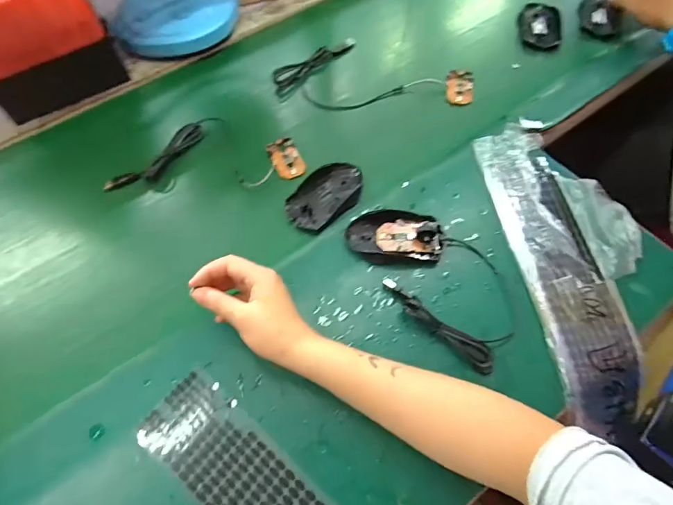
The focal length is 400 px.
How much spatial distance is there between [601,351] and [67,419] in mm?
542

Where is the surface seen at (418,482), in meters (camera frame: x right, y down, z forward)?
(0.074, 0.210, 0.364)

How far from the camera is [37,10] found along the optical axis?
18.47 inches

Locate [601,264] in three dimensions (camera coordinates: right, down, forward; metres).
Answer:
(0.298, 0.014, 0.448)

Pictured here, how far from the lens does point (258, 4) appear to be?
2.410ft

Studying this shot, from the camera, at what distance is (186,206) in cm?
56.2

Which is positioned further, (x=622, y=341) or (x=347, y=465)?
(x=622, y=341)

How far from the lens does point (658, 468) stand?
14.64 inches

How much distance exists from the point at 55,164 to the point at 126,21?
0.822ft

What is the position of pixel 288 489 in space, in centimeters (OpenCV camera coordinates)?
(-4.3, 21.4, 36.0)

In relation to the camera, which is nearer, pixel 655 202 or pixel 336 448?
pixel 336 448

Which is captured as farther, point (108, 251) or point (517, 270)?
point (108, 251)

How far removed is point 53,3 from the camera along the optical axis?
473 mm

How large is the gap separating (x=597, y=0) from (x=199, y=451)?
3.029ft

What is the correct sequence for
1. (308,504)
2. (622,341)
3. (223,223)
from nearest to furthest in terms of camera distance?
(308,504)
(622,341)
(223,223)

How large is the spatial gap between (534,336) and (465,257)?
0.365ft

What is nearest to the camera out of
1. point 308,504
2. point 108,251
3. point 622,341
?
point 308,504

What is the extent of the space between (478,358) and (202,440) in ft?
0.924

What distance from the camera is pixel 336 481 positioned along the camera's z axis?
1.187 feet

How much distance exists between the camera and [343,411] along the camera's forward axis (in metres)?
0.388

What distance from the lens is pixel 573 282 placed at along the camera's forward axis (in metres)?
0.432

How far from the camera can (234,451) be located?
375 millimetres

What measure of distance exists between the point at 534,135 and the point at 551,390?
33.3cm
